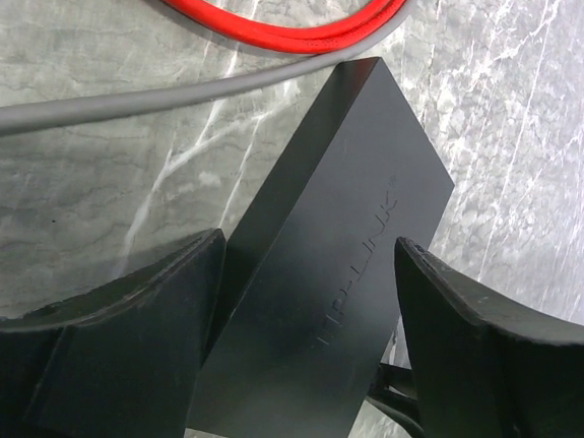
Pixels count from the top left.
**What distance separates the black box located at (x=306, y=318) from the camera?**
15.7 cm

